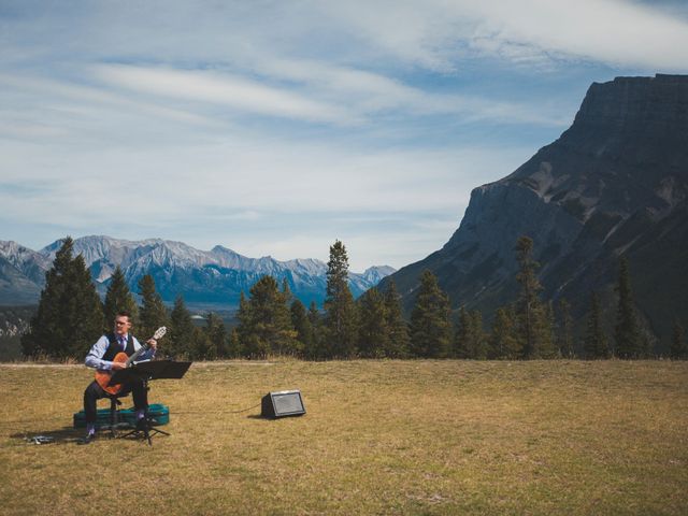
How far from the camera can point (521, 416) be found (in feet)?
51.8

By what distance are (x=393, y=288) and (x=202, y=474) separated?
63883 millimetres

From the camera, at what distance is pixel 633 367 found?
26109mm

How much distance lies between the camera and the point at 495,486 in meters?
9.30

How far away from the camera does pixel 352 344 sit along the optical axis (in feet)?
224

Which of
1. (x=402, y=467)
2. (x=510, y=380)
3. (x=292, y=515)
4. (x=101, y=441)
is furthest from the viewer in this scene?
(x=510, y=380)

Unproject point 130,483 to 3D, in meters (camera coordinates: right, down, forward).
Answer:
(-3.65, 3.85, 9.59)

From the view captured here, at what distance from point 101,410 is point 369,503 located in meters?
8.63

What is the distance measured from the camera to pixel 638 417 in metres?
15.2

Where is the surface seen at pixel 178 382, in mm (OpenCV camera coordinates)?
(-6940, 5222, 23578)

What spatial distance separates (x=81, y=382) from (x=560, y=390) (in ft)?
61.3

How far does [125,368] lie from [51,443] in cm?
233

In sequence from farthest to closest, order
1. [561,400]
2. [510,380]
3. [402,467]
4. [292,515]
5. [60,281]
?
[60,281]
[510,380]
[561,400]
[402,467]
[292,515]

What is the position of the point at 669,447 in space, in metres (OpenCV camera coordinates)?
(6.88, 4.01, 11.86)

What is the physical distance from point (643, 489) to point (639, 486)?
183mm

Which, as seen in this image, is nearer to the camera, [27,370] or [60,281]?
[27,370]

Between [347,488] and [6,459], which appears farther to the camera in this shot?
[6,459]

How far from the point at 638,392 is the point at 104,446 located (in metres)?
17.2

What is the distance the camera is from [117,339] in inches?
528

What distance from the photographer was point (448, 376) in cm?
2445

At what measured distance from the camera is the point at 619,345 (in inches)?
3039

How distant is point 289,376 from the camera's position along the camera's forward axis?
24656 millimetres

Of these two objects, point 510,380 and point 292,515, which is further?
point 510,380
